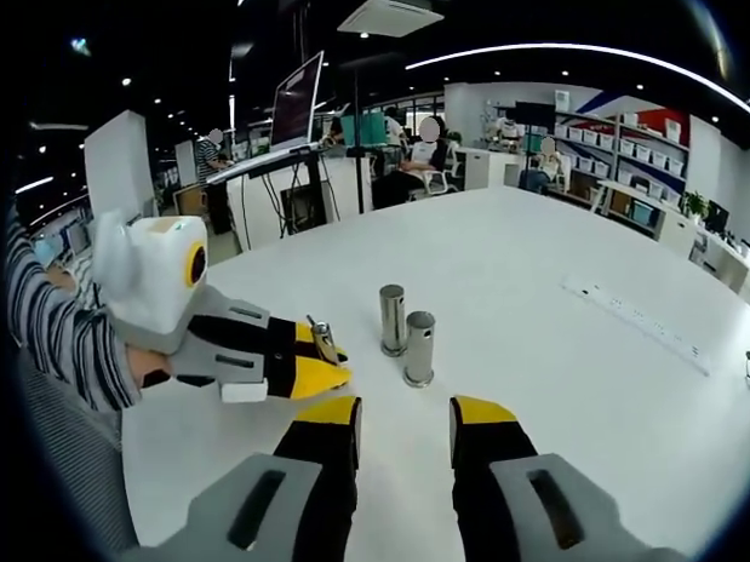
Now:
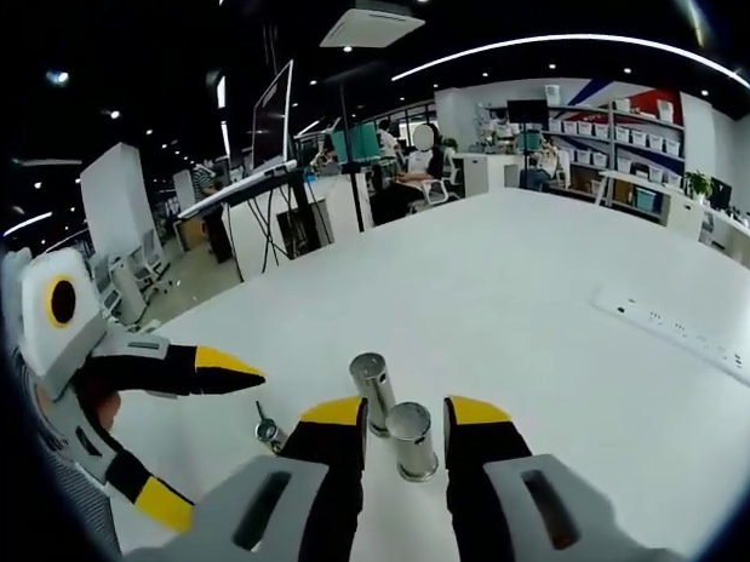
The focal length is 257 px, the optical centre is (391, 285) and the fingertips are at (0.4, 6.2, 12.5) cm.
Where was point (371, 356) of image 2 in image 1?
[392, 287]
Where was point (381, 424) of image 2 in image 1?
[393, 346]
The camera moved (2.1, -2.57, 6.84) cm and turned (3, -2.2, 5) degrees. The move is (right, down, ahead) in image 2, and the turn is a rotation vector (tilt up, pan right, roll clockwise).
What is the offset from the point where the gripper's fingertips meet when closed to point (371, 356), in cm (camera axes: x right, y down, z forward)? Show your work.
In image 1: (392, 287)
Lens distortion: small
Without the rotation = (392, 287) rotated by (-3, 2.2, -5) degrees = (403, 300)
Parallax in y = 300 - 356 = -56 px
Pixels from centre = 300 - 285 = 15 px
Depth = (focal length × move down - pixels from centre × move ahead) / parallax = (257 × (-2.57) - 15 × 6.84) / (-56) = (-660.49 - 102.6) / (-56) = -763.09 / (-56) = 13.6 cm
Right of the camera = (x - centre x) × depth / focal length = (371 - 391) × 13.6 / 257 = -1.1 cm
Down from the camera = (y - centre y) × depth / focal length = (356 - 285) × 13.6 / 257 = 3.8 cm
Offset = (right, down, depth) - fingertips = (-1.1, 3.8, 13.6) - (0.4, 6.2, 12.5) = (-1.5, -2.4, 1.1) cm
Between the fingers? no
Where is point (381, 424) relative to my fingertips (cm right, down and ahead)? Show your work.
In image 1: (393, 346)
Lens distortion: too large to triangulate
Depth ≈ 15.0 cm
Right of the camera ≈ -0.7 cm
Down from the camera ≈ 9.1 cm
Offset = (right, down, depth) - fingertips = (-0.7, 9.1, 15.0) - (0.4, 6.2, 12.5) = (-1.1, 2.9, 2.5) cm
Between the fingers? no
